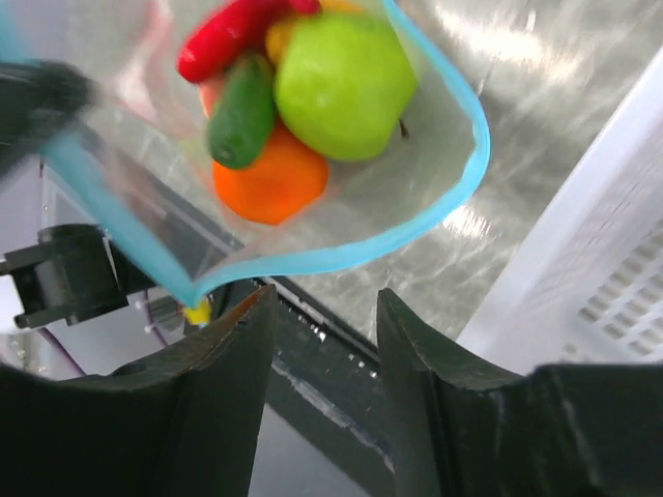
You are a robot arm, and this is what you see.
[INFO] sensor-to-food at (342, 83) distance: 196 mm.
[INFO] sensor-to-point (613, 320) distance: 242 mm.
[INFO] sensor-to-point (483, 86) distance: 260 mm.
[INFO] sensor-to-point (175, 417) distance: 61 mm.
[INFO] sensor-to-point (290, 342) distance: 398 mm.
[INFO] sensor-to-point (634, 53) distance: 216 mm.
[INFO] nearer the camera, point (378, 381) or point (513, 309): Point (513, 309).
